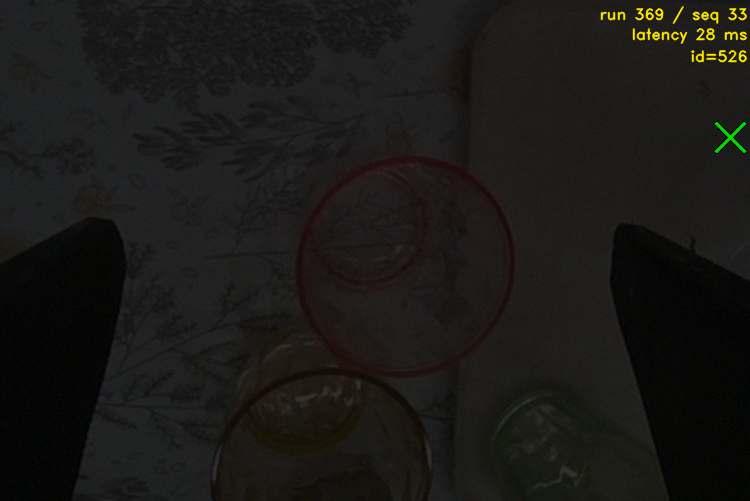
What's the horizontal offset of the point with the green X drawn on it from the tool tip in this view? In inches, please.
right 7.5
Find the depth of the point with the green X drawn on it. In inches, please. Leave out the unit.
16.1
